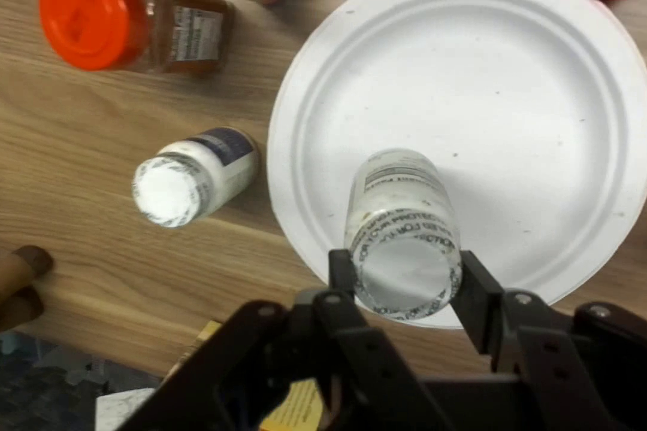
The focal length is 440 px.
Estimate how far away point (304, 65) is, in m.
0.257
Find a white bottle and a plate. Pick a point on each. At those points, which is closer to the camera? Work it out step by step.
White bottle: at (401, 231), depth ~ 15.3 cm
Plate: at (497, 84), depth ~ 25.4 cm
Compare the depths: 15.3 < 25.4
Closer: white bottle
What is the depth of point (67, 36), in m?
0.191
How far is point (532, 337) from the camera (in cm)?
10.0
